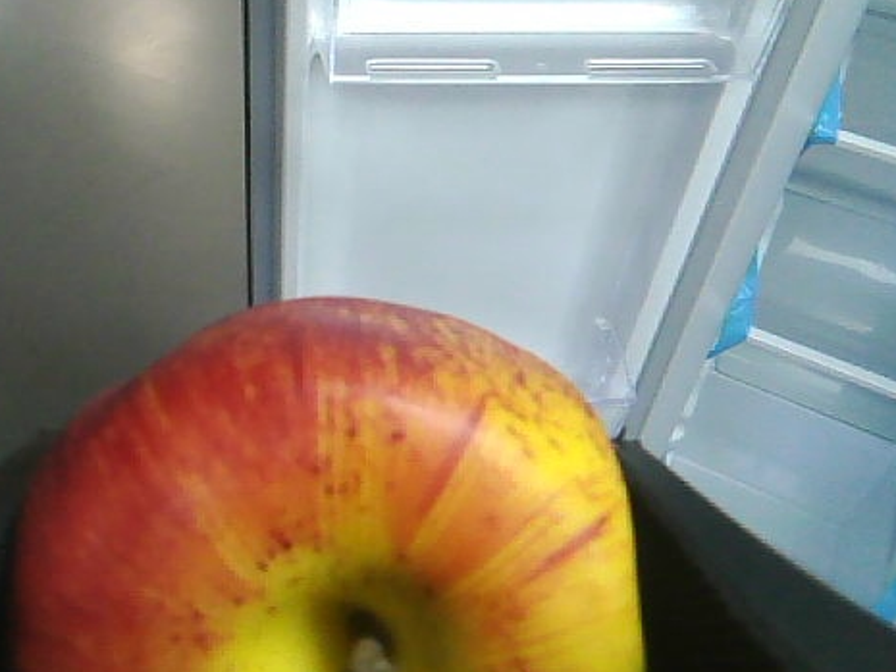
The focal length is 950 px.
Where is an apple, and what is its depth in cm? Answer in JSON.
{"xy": [334, 538], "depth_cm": 8.7}
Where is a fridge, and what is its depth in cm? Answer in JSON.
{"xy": [607, 99], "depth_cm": 68.8}
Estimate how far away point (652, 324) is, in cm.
80.0
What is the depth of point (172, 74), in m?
2.592
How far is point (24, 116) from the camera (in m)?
2.392
